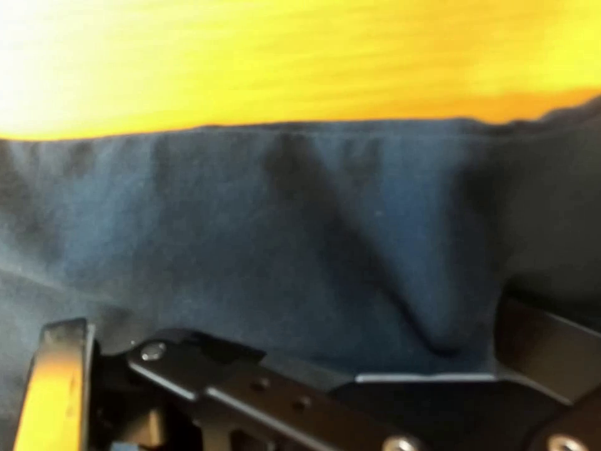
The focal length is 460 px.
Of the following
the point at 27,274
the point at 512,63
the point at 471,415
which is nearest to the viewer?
the point at 471,415

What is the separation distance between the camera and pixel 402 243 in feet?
0.451

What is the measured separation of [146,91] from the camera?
138 millimetres

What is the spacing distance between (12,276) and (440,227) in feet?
0.456

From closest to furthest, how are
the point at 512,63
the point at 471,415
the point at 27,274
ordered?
the point at 471,415 → the point at 512,63 → the point at 27,274

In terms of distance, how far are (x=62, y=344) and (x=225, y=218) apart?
2.19 inches

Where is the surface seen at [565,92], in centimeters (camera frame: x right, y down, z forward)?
(7.5, -3.8, 13.2)

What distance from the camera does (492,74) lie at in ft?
0.428

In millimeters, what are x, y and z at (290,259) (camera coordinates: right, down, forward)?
(-3, 10, 140)

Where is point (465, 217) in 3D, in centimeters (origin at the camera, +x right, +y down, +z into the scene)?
(4.7, -0.2, 13.3)

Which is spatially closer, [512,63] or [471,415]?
[471,415]

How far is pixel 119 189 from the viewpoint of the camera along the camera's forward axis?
0.144 m

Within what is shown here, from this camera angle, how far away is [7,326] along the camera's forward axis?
0.156 m

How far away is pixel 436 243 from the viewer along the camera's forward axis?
0.134 metres

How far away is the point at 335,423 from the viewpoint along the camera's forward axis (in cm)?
7.9

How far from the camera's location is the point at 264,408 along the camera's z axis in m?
0.083

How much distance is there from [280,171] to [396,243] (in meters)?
0.041

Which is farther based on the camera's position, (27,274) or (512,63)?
(27,274)

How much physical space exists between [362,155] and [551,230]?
59mm

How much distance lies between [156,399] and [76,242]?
0.230 ft

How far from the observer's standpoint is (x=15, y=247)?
0.149 meters

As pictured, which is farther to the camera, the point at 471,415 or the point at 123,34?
the point at 123,34

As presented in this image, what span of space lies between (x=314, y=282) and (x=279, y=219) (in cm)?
2.2
